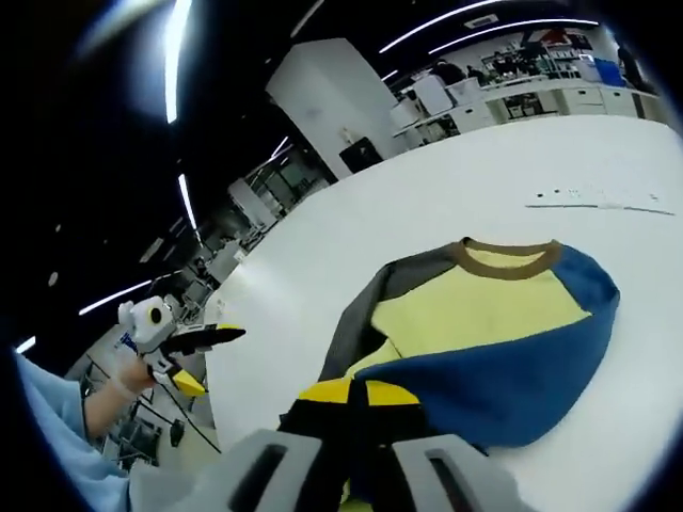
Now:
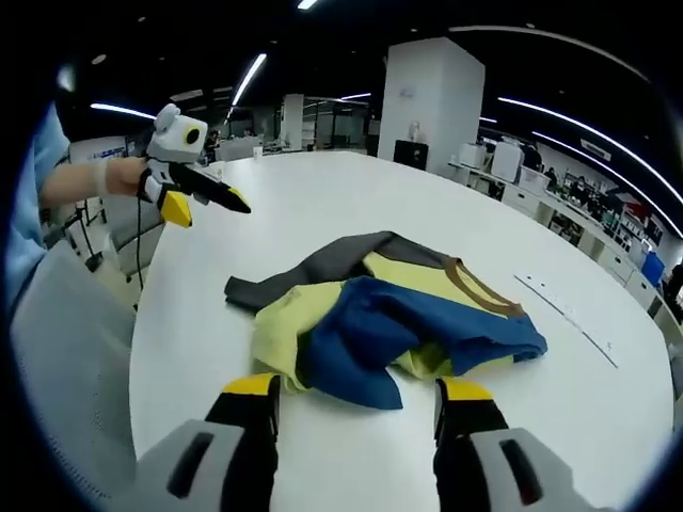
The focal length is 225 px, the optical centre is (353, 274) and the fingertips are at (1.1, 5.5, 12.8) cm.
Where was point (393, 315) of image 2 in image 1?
[420, 385]
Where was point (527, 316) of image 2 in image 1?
[568, 247]
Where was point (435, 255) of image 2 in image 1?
[440, 253]
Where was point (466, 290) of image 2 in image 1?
[492, 272]
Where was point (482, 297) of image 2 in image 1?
[513, 265]
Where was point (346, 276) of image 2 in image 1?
[357, 358]
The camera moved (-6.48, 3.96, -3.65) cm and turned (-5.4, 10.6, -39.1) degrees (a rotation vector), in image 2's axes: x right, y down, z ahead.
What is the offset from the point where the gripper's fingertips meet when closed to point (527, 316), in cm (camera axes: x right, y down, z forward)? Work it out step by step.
In image 1: (568, 247)
Lens distortion: too large to triangulate
Depth ≈ 23.8 cm
Right of the camera ≈ 23.9 cm
Down from the camera ≈ 5.8 cm
From the fingertips = (right, down, depth) - fingertips = (23.9, 5.8, 23.8) - (1.1, 5.5, 12.8) = (22.8, 0.3, 11.0) cm
Would closing now pinch that exact spot? no
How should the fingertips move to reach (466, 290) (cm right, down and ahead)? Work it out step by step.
In image 1: (492, 272)
Lens distortion: noticeable, but triangulation still works here
Without the rotation = (492, 272) rotated by (5.4, -10.6, 39.1) degrees = (422, 320)
Shift in x = 422 - 466 = -44 px
Pixels from centre = 422 - 353 = 69 px
Depth = (focal length · move right - pixels from centre · move ahead) / shift = (225 · (-6.48) - 69 · (-3.65)) / (-44) = (-1458 - (-251.85)) / (-44) = -1206.15 / (-44) = 27.4 cm
Right of the camera ≈ 15.0 cm
Down from the camera ≈ 2.2 cm
From the fingertips = (right, down, depth) - fingertips = (15.0, 2.2, 27.4) - (1.1, 5.5, 12.8) = (13.9, -3.3, 14.6) cm
Would closing now pinch that exact spot? no
